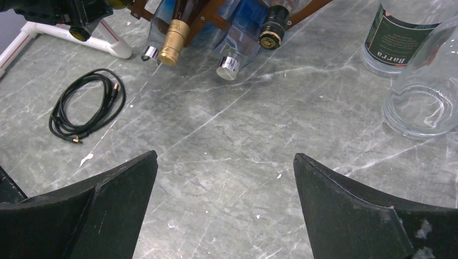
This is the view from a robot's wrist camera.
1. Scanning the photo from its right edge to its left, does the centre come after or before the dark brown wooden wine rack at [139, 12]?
before
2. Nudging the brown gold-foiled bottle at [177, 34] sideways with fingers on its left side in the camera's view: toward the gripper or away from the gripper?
toward the gripper
